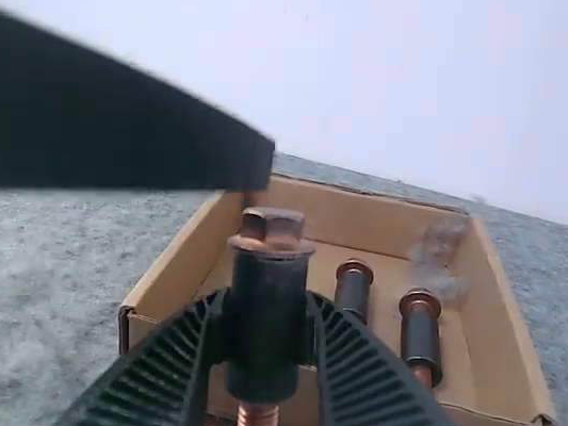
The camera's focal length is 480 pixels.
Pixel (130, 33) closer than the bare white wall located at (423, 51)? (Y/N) N
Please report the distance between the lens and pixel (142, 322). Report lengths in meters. 0.177 m
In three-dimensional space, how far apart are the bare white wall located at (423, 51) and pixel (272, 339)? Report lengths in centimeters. 35.1 cm
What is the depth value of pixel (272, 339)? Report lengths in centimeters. 11.2 cm
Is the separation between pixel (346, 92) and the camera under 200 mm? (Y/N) N
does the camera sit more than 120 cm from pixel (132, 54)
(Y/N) N
